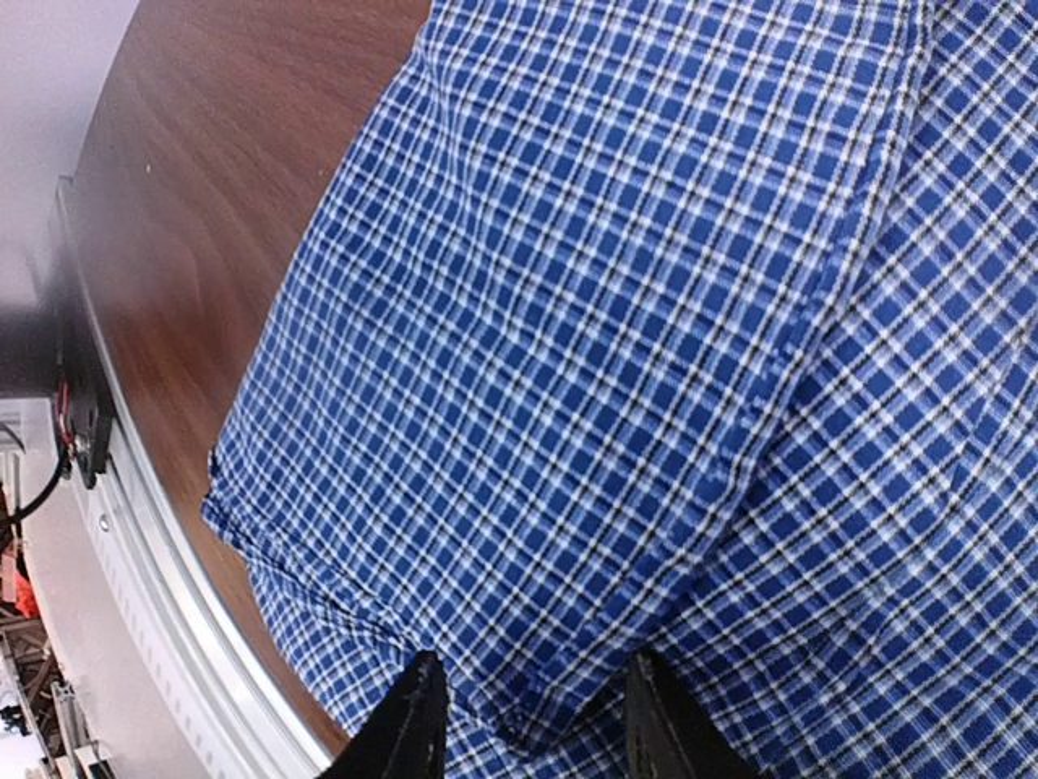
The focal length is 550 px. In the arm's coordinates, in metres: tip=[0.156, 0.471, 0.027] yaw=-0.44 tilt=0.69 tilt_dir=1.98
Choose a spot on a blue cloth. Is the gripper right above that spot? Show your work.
Blue cloth: pixel (646, 352)
Spot straight below the gripper: (535, 680)
Offset right in the image ~ 0.018 m
Offset up in the image ~ 0.060 m
Image right, in the arm's axes = (cos(yaw), sin(yaw)) = (cos(-0.44), sin(-0.44)) = (0.905, -0.426)
Image up, in the arm's axes = (-sin(yaw), cos(yaw)) = (0.426, 0.905)
Move = offset right * image right + offset up * image up = 0.018 * (0.905, -0.426) + 0.060 * (0.426, 0.905) = (0.042, 0.047) m
Goal = tip + move = (0.156, 0.471) + (0.042, 0.047) = (0.198, 0.518) m
Length of the move = sqrt(0.042**2 + 0.047**2) = 0.063 m
Lined up (within 0.02 m)? 0.063 >= 0.02, so no
